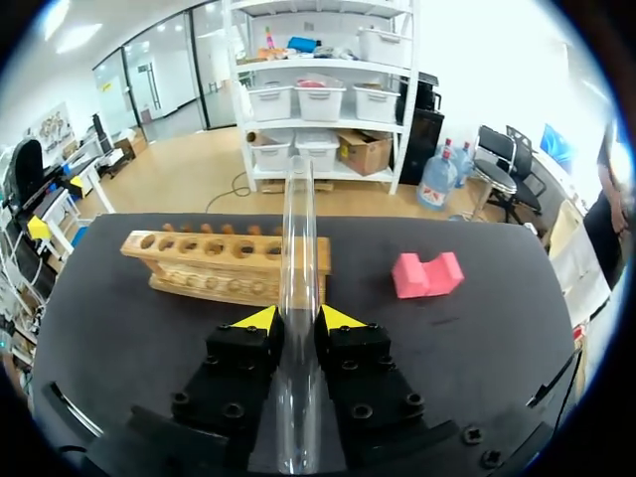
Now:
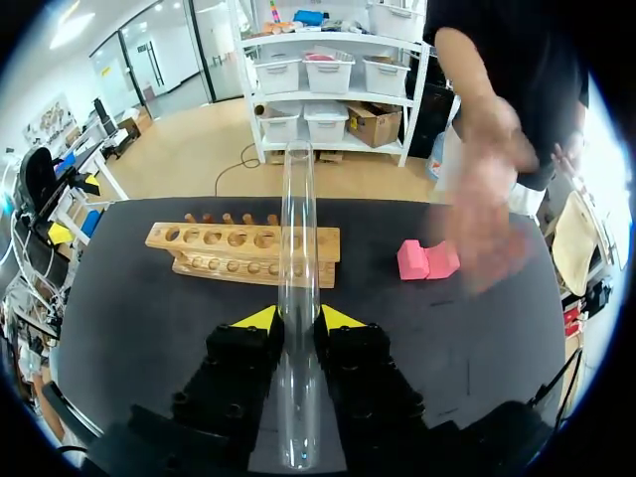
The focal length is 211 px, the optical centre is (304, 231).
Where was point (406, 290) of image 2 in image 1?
[405, 309]
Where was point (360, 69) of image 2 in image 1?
[350, 96]
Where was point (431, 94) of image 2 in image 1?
[421, 120]
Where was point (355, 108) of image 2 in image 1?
[345, 136]
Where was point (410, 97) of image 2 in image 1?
[400, 123]
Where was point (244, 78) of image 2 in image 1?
[238, 106]
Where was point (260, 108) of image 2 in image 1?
[252, 135]
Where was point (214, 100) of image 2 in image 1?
[208, 128]
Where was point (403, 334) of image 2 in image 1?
[404, 357]
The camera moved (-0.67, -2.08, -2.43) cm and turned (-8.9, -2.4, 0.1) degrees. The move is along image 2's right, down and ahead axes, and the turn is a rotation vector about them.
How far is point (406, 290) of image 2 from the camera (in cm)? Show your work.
In image 1: (405, 309)
Lens distortion: too large to triangulate
Estimated depth ~ 25.2 cm
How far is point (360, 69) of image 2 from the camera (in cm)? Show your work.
In image 1: (350, 96)
Lens distortion: too large to triangulate
Estimated depth ~ 116.4 cm
